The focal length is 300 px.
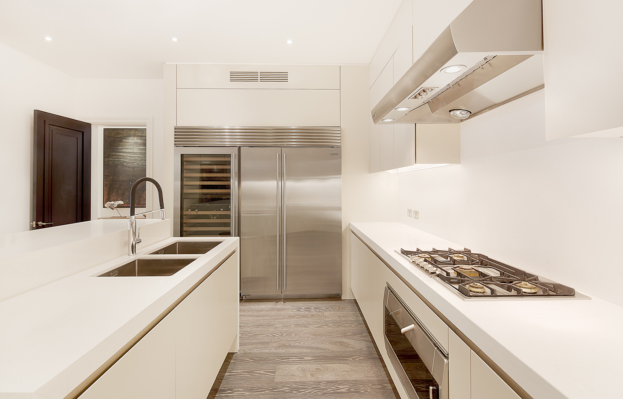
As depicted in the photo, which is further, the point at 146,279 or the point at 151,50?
the point at 151,50

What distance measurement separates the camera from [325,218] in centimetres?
323

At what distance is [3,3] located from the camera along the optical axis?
2.25m

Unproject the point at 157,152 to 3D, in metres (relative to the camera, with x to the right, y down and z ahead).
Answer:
(-1.92, -0.58, 3.68)

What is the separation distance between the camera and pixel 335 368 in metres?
2.02

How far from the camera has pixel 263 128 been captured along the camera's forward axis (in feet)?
10.6

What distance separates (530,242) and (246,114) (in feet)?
9.19

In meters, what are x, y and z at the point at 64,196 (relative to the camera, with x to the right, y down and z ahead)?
(-2.85, -0.03, 3.40)

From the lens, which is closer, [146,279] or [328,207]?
[146,279]

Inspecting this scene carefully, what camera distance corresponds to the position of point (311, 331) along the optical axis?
2.54m

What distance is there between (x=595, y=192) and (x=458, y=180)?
97 cm

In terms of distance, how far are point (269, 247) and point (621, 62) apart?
2895mm

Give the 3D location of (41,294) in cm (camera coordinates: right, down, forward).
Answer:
(-93, 33, 102)

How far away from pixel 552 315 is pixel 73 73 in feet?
15.8

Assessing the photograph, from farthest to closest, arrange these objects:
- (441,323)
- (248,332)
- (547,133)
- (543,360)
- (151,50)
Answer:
(151,50)
(248,332)
(441,323)
(547,133)
(543,360)

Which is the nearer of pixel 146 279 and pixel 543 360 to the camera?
pixel 543 360

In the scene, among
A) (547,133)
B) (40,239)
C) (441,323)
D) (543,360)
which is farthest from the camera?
(40,239)

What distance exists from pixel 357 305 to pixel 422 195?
136cm

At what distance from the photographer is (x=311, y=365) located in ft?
6.75

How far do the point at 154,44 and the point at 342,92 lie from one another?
1949 mm

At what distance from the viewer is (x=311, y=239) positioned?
322 cm

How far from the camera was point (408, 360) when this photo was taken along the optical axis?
1361mm

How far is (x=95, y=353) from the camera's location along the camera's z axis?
0.69 m
